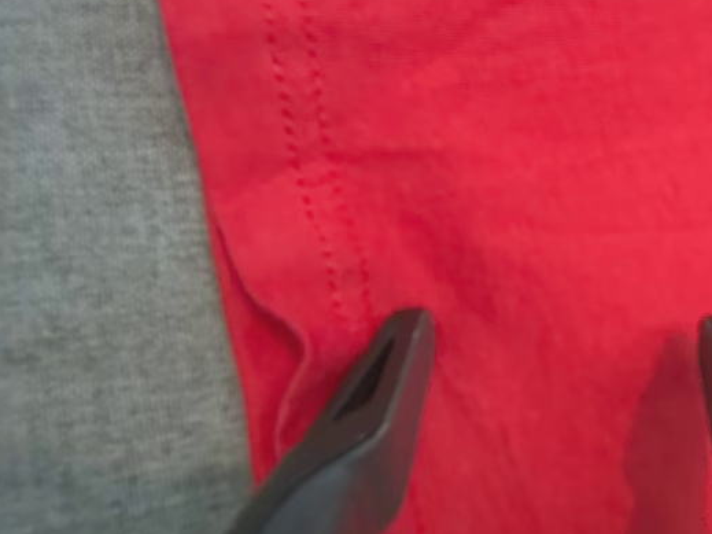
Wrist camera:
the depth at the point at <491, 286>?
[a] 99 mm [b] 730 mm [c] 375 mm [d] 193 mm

a

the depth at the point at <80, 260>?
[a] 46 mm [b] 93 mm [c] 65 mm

b

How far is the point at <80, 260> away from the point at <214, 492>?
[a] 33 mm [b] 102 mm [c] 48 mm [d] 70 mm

a

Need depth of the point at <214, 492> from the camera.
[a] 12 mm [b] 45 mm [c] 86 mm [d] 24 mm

c

